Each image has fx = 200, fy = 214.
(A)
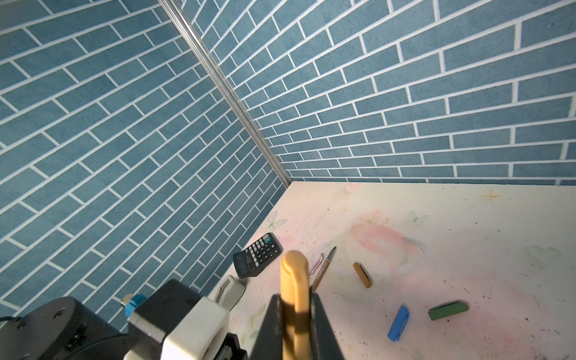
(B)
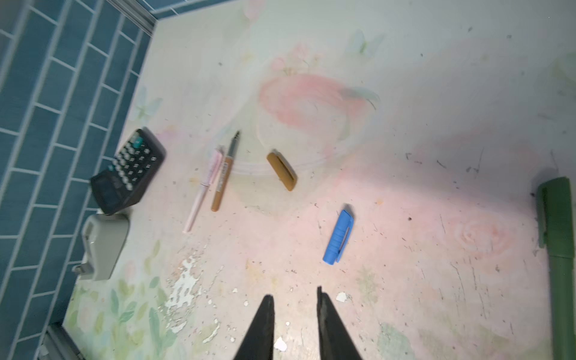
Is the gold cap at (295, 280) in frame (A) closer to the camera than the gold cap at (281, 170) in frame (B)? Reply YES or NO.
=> YES
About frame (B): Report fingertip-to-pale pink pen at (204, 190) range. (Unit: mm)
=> 281 mm
